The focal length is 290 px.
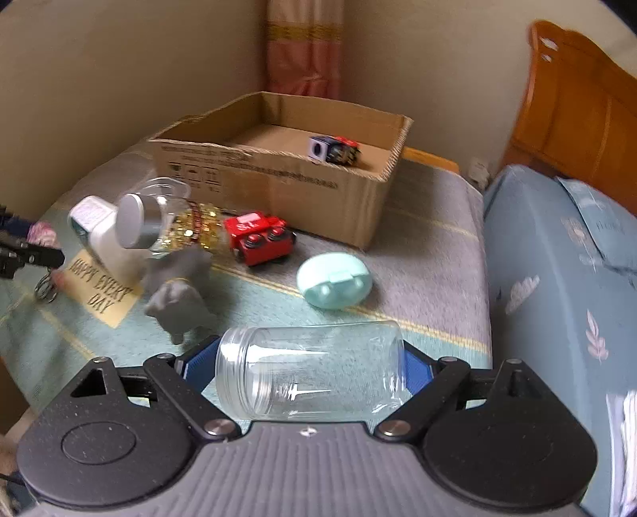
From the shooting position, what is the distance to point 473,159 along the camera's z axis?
3.424 ft

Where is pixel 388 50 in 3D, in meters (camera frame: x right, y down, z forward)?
(0.307, -0.850, 0.869)

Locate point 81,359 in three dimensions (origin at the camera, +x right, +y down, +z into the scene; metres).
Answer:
(-0.180, 0.069, 0.177)

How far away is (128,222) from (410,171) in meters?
0.370

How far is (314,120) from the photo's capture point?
430 mm

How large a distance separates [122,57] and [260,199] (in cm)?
45.8

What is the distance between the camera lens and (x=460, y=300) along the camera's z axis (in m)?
0.242

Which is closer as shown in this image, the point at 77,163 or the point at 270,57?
the point at 77,163

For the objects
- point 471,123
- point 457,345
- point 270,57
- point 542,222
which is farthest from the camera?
point 471,123

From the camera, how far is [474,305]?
0.787ft

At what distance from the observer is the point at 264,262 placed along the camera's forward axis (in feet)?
0.849

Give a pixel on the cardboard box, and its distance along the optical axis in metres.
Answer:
(279, 175), 0.243 metres

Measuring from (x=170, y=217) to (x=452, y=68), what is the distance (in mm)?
1159

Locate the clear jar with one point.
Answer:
[315, 370]

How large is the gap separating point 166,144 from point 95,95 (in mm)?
307

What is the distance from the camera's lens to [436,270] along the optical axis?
0.265 metres

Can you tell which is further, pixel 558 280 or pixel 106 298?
pixel 558 280

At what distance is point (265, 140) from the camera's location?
0.406 m

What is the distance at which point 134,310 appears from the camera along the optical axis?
21.5 cm
